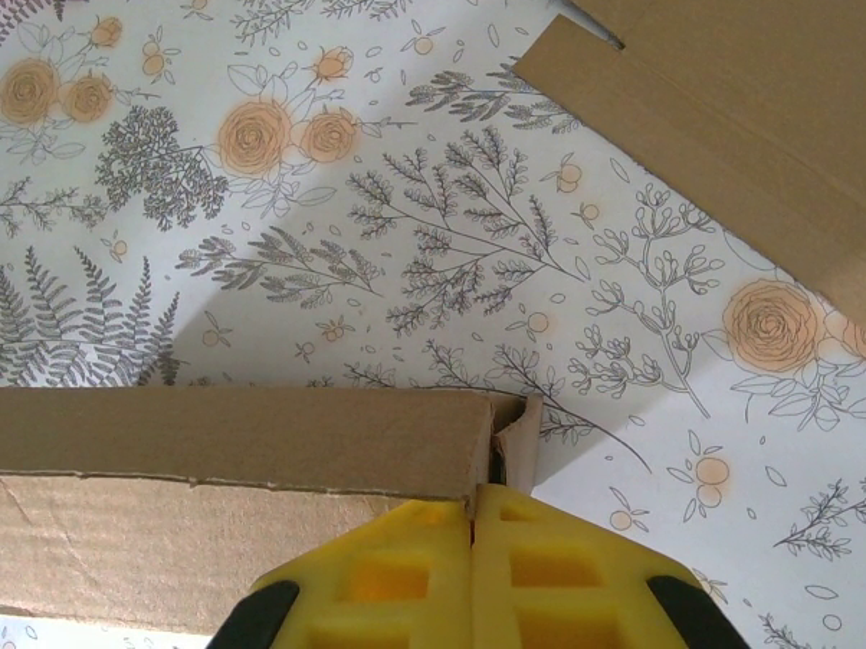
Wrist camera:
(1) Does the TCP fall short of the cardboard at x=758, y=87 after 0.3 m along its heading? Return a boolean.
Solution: false
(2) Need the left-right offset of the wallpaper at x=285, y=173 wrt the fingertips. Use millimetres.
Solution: 89 mm left
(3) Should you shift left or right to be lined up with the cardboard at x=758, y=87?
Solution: right
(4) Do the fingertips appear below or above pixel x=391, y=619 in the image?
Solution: above
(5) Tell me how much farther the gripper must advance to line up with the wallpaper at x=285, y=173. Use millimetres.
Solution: 213 mm
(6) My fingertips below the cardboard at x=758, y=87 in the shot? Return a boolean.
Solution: true
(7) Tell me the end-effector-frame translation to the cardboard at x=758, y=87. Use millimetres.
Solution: 127 mm right / 55 mm up / 186 mm forward
